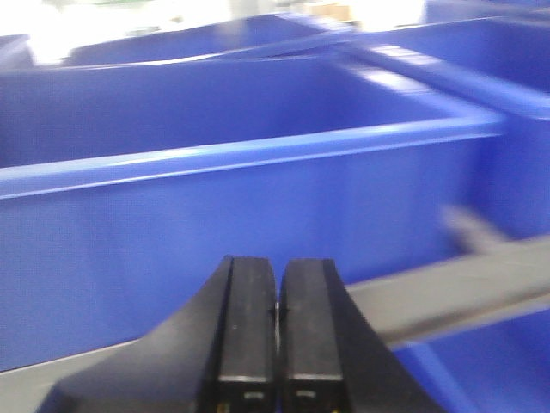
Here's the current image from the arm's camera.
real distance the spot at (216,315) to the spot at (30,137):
563 mm
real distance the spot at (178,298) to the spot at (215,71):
371 mm
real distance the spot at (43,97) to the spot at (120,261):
354 mm
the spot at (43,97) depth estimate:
548 mm
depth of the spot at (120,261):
295 mm
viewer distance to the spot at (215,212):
309 mm
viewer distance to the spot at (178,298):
333 mm
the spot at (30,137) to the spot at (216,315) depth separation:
469 mm
